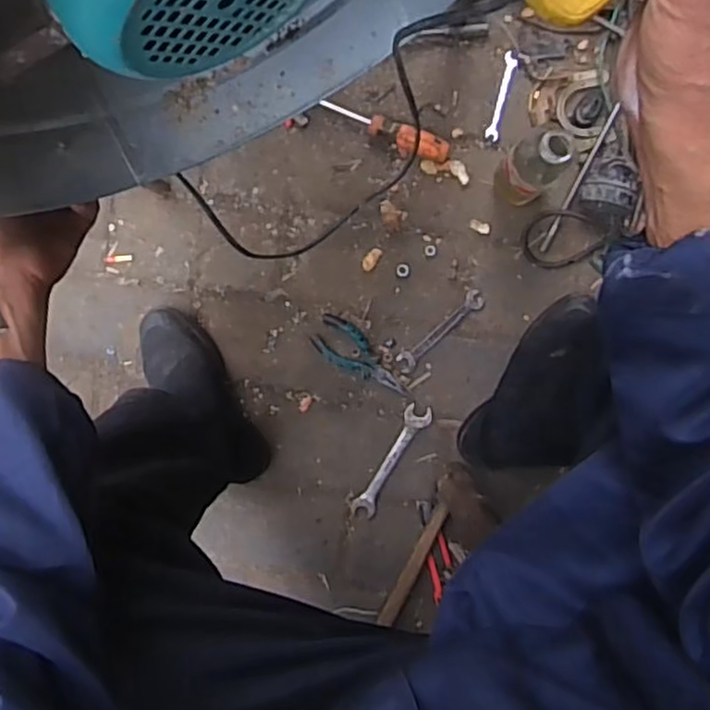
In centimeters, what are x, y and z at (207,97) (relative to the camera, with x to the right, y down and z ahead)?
(-11.0, -19.1, 50.3)

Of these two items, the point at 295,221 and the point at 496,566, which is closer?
the point at 496,566

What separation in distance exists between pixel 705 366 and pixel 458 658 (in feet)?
0.689

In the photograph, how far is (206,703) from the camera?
0.489 meters

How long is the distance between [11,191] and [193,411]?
43.0cm

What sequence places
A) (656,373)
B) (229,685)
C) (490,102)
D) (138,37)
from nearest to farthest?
(138,37) < (656,373) < (229,685) < (490,102)

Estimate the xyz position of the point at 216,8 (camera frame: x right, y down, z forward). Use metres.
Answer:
(-0.064, -0.160, 0.314)

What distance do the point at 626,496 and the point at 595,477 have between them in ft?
0.077

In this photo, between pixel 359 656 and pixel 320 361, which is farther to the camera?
pixel 320 361

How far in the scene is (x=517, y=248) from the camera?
2.993 ft

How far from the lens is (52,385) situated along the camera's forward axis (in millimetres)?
423

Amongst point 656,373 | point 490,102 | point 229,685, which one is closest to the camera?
point 656,373

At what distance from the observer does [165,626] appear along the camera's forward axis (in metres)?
0.501

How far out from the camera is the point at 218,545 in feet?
3.245

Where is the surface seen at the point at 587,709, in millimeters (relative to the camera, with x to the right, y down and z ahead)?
(114, 174, 333)

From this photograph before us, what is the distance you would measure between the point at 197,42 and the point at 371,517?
736 mm

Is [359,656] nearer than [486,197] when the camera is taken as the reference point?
Yes

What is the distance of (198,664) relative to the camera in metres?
0.499

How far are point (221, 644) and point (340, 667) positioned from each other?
3.62 inches

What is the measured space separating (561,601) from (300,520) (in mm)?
528

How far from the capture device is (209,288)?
0.941 meters

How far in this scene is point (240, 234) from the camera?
3.068ft

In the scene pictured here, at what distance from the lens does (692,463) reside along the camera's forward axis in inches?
15.28
